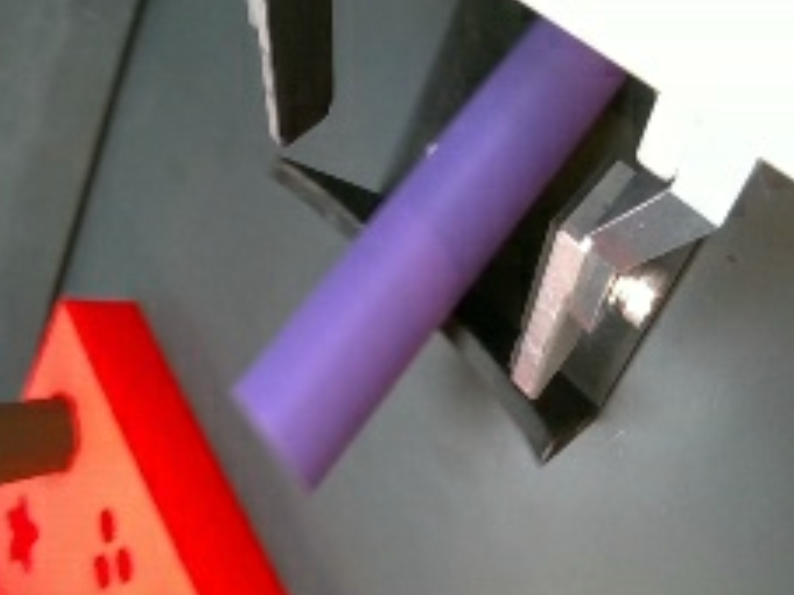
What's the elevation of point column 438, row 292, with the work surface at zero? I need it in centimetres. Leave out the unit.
8.0
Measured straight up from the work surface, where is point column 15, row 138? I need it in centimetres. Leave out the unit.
4.1
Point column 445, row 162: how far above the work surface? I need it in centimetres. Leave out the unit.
7.4
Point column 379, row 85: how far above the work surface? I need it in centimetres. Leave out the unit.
0.0
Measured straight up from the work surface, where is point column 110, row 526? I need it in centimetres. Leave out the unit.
4.3
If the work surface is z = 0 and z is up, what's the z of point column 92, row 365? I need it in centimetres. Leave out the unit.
4.8
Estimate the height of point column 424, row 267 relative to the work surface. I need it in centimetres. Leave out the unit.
8.5
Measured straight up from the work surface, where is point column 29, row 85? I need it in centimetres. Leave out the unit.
4.1
